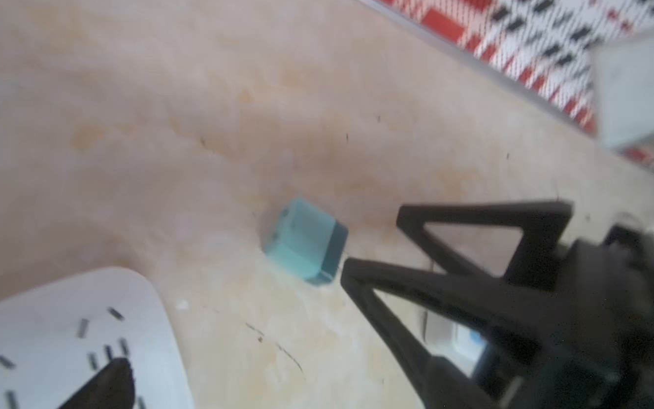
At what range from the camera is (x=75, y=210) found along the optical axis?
0.552ft

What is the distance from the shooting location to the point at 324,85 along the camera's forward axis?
30.0 cm

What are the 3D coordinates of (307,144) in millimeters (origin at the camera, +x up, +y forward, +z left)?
(46, 271, 17)

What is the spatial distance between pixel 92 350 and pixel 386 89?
314mm

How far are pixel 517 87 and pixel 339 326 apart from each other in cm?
45.1

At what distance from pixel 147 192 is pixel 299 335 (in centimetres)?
13.1

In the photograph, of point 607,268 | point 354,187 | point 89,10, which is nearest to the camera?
point 607,268

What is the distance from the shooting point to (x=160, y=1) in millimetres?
231

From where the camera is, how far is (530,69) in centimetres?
54.1

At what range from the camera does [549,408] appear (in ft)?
0.35

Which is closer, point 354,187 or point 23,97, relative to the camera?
point 23,97

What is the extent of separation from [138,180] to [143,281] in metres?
0.07

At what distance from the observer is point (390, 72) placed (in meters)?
0.36

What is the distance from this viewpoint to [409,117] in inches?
13.85

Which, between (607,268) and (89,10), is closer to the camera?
(607,268)

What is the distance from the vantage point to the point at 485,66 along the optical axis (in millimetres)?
499

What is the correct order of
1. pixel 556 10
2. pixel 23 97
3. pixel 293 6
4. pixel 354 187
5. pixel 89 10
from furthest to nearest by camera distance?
pixel 556 10
pixel 293 6
pixel 354 187
pixel 89 10
pixel 23 97

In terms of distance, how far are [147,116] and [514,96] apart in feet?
1.55

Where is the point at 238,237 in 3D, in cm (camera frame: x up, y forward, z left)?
(-2.0, 21.8, 6.0)

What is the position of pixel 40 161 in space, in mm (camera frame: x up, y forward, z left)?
(23, 164, 161)

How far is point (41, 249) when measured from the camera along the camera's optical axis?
155 mm

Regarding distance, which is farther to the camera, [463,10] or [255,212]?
[463,10]

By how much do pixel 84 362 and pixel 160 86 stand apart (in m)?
0.16
